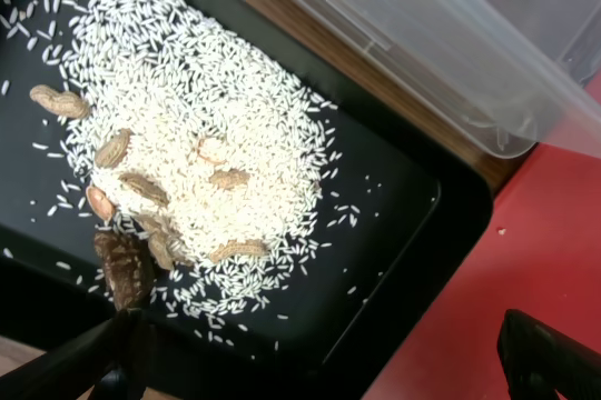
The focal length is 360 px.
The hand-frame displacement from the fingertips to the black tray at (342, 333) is 11 millimetres to the right, 115 millimetres down and 108 millimetres forward.
